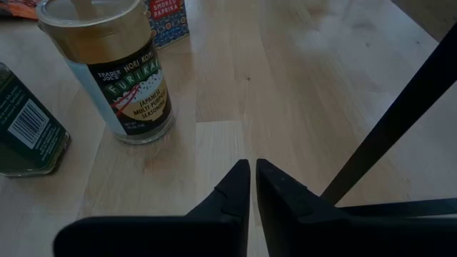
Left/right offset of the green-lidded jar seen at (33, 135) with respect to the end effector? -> left 15.6 centimetres
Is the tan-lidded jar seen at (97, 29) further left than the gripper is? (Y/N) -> Y
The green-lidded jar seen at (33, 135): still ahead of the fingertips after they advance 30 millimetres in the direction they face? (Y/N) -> Y
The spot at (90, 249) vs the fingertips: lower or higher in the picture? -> lower
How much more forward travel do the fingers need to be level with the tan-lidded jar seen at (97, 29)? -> 4.5 centimetres
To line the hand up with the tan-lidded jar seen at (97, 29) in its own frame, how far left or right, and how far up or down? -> left 8.5 centimetres and up 6.3 centimetres
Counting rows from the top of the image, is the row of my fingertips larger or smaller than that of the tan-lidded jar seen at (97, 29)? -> larger
